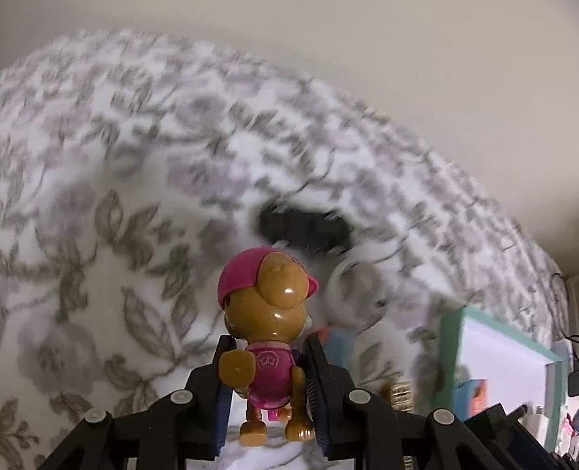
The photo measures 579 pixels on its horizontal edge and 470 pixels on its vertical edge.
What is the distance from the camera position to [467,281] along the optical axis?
278 millimetres

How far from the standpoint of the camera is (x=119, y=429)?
5.3 cm

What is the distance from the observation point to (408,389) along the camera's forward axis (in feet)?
0.60

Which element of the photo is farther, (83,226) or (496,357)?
(496,357)

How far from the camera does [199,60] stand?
35.7 cm

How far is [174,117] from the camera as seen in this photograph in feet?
0.90

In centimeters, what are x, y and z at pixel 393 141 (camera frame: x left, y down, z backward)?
(-14.6, -13.4, -36.8)

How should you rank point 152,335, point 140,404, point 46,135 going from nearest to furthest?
point 140,404 → point 152,335 → point 46,135

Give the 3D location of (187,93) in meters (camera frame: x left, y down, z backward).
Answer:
(0.120, -0.178, -0.303)

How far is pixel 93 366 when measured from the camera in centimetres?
13.7

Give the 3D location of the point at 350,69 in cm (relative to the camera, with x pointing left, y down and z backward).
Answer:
(-9.8, -25.9, -38.0)

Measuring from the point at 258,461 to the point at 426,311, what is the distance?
194mm

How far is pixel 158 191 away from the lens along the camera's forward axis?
0.716 feet

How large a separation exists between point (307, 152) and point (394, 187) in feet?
0.36

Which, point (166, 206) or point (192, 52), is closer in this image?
point (166, 206)

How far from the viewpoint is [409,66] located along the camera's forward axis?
34.4cm

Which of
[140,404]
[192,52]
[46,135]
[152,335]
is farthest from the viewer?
[192,52]

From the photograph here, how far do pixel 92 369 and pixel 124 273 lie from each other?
7.2 cm

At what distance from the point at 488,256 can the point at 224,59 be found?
0.47 meters

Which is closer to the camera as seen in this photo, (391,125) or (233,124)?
(233,124)

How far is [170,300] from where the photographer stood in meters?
0.18

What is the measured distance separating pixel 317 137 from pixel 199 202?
166 mm

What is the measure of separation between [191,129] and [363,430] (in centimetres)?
29.2
